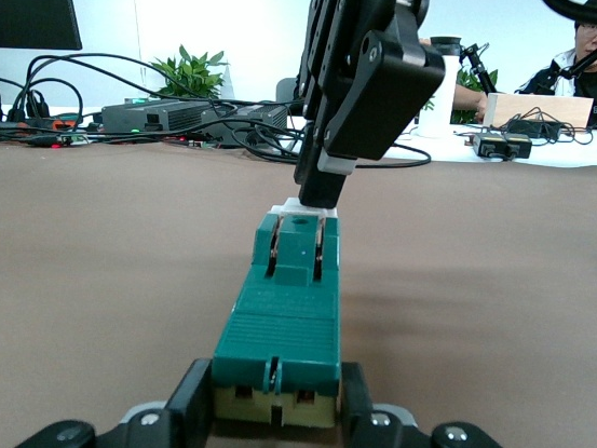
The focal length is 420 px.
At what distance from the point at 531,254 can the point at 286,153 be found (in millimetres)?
379

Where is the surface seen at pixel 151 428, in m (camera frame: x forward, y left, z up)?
(0.111, 0.039, -0.055)

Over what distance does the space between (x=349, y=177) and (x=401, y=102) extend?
0.35 meters

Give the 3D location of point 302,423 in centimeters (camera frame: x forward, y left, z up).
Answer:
(14.2, -0.2, -7.0)

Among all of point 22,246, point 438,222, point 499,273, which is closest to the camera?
point 499,273

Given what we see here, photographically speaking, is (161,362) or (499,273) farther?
(499,273)

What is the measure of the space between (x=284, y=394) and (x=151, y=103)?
0.79 meters

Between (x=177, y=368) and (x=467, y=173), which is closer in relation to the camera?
(x=177, y=368)

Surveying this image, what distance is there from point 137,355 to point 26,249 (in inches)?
6.42

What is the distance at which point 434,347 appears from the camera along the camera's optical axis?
0.20m

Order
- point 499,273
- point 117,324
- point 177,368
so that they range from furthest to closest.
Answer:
point 499,273 > point 117,324 > point 177,368

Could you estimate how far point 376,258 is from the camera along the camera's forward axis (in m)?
0.29

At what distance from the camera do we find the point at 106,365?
18.0cm

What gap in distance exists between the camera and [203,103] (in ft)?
2.89

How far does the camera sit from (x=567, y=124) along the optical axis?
39.63 inches

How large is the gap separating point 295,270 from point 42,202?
1.045ft

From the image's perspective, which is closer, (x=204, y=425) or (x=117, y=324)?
(x=204, y=425)

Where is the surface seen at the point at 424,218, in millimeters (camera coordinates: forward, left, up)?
(380, -116, 5)

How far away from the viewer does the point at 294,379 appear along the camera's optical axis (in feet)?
0.45

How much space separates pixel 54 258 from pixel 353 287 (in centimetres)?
19.9

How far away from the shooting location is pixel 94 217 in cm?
36.1

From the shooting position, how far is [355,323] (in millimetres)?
215

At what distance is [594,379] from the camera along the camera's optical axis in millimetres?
176
